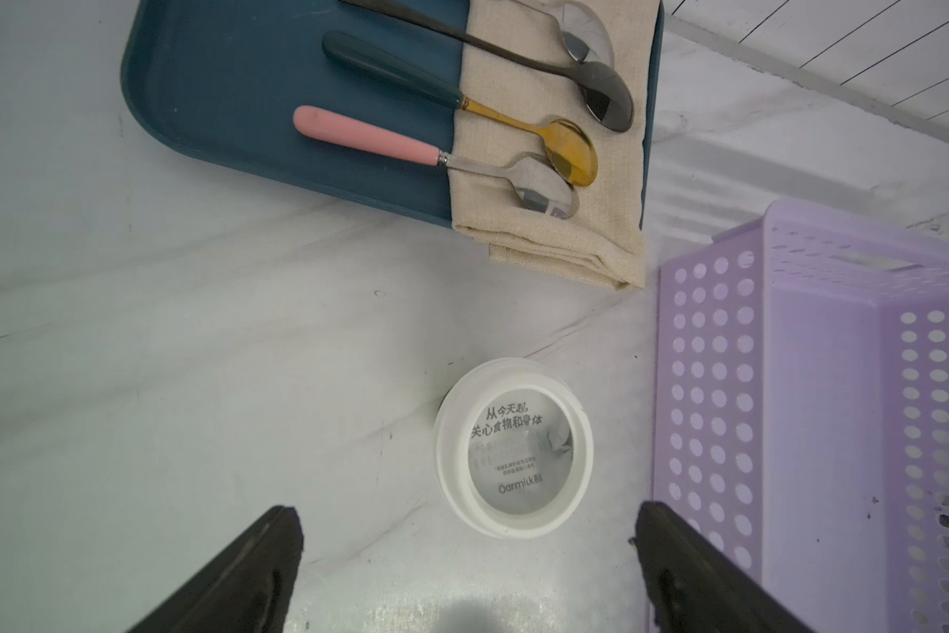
Does the dark blue tray at (224, 60) appear somewhere other than left of the photo's centre?
no
Suppose the image is cut in two down the middle and only the right piece is saved. Is the basket at (804, 429) in the saved piece?
yes
